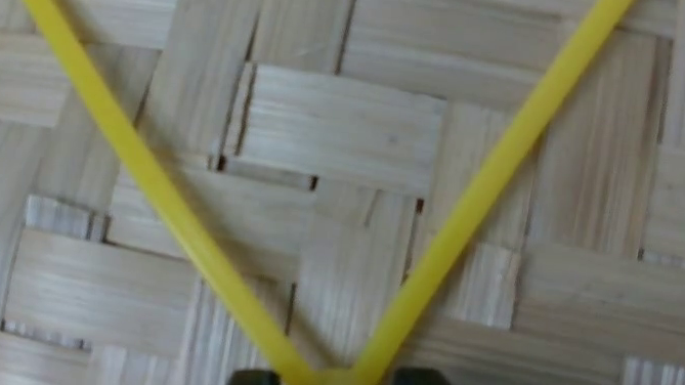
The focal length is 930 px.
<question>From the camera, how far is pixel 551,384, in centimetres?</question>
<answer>Close to 11.9 centimetres.</answer>
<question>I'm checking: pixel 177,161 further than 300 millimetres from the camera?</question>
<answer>No.</answer>
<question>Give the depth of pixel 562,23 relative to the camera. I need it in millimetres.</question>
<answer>Around 128 millimetres.</answer>
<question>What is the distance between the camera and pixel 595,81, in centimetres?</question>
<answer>It's roughly 12.7 centimetres from the lens.</answer>
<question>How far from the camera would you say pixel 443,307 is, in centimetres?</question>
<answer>About 12.2 centimetres from the camera.</answer>
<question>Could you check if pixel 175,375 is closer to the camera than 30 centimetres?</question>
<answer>Yes.</answer>
